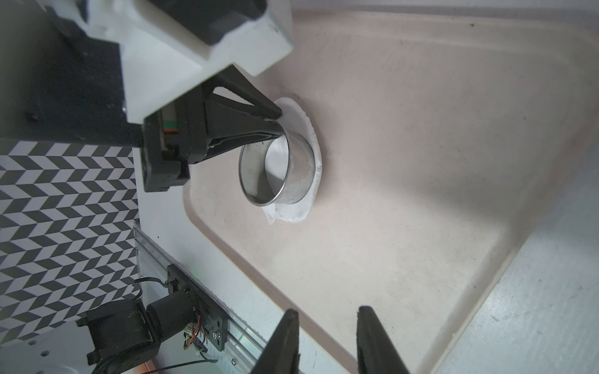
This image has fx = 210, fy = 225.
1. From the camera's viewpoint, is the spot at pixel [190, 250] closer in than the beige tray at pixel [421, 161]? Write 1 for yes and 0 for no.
0
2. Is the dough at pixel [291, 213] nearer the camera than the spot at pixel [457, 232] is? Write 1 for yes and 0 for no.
0
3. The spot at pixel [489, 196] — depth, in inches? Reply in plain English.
The spot at pixel [489, 196] sits 5.0 inches from the camera.
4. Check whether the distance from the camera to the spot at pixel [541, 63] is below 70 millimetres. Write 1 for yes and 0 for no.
0
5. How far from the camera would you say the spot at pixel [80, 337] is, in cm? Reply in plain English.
Seen from the camera, the spot at pixel [80, 337] lies at a depth of 27.4 centimetres.
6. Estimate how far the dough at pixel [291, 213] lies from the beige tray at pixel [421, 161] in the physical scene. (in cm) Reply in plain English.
Measured point to point, the beige tray at pixel [421, 161] and the dough at pixel [291, 213] are 11.7 centimetres apart.
